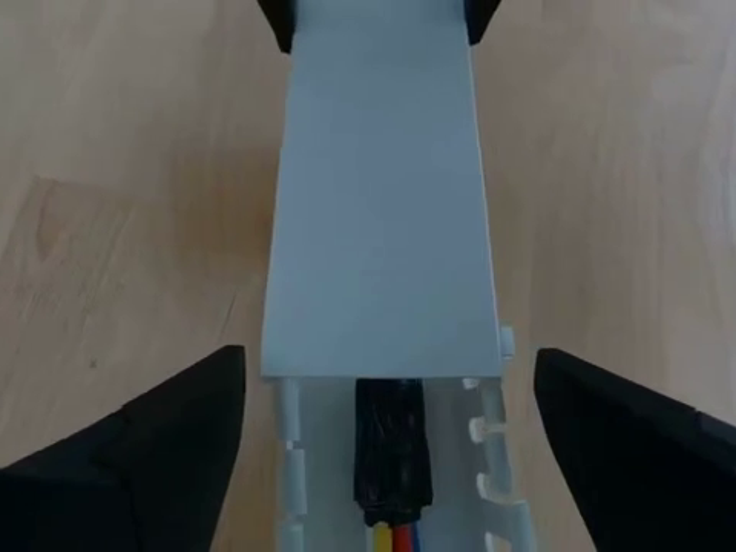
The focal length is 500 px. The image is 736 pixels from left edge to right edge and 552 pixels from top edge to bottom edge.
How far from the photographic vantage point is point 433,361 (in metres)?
0.103

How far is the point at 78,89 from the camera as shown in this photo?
6.93 inches

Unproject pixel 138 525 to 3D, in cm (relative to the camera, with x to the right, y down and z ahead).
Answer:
(-2.8, 3.1, 5.9)

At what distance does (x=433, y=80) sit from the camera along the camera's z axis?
133 millimetres

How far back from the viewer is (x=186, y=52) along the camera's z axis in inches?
7.27

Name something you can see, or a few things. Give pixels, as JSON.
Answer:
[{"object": "cables", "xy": [391, 538]}]

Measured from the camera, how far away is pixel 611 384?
0.280ft

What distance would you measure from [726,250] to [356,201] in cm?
13.8

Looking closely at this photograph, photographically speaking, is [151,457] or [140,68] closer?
[151,457]

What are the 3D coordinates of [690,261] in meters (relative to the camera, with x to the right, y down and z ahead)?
(0.108, -0.005, 0.174)

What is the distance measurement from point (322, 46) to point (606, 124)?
0.113m

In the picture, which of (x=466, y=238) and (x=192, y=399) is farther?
(x=466, y=238)

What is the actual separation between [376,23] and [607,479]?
124mm

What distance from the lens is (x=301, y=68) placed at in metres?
0.135

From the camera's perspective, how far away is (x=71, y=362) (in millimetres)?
145

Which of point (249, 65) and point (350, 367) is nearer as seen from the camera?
point (350, 367)

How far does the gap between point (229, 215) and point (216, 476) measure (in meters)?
0.099

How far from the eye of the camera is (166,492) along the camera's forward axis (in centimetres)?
6.6
